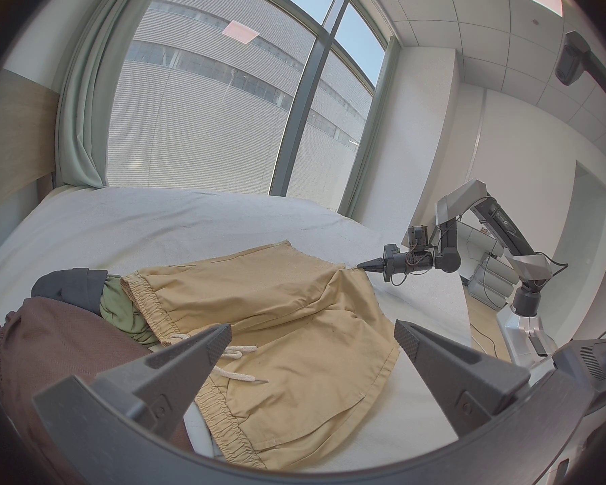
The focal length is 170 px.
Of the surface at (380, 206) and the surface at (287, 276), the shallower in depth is the surface at (287, 276).
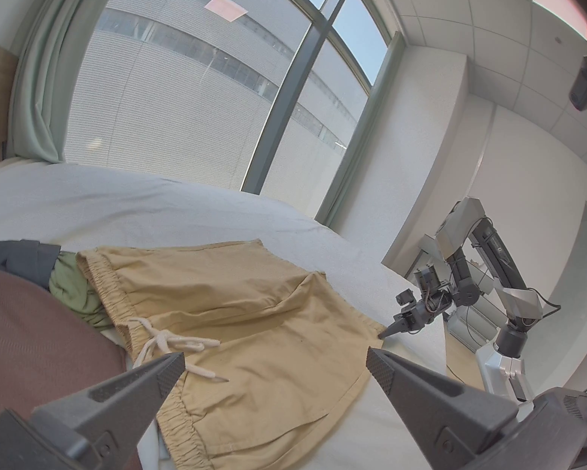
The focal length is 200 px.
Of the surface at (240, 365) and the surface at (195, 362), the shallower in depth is the surface at (195, 362).
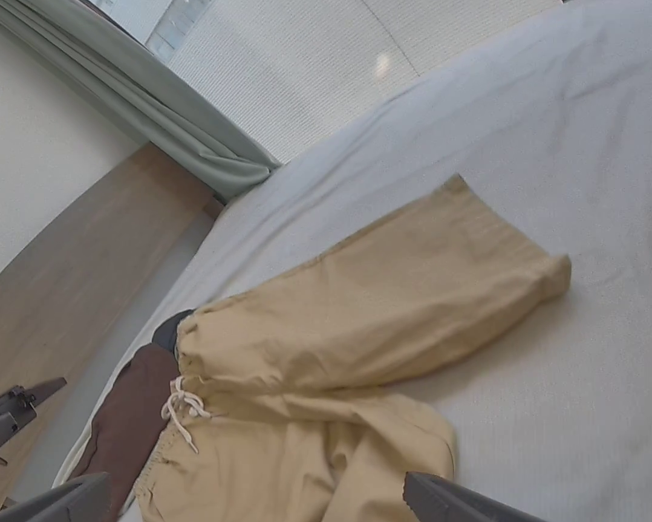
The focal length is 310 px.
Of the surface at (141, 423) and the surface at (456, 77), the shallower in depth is the surface at (141, 423).
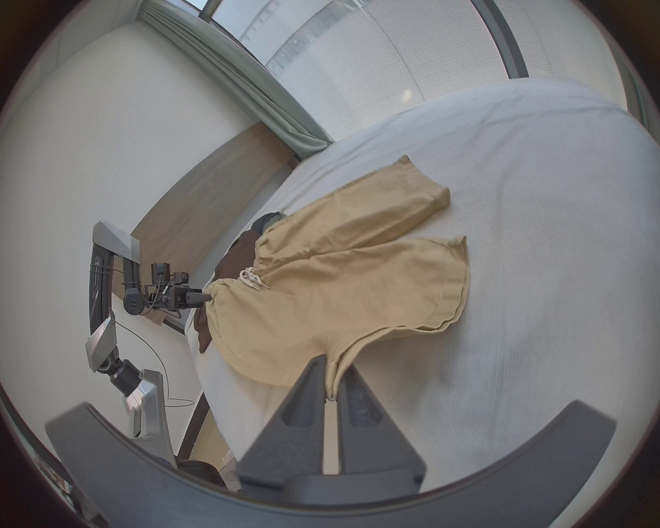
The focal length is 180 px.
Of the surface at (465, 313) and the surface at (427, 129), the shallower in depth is the surface at (465, 313).
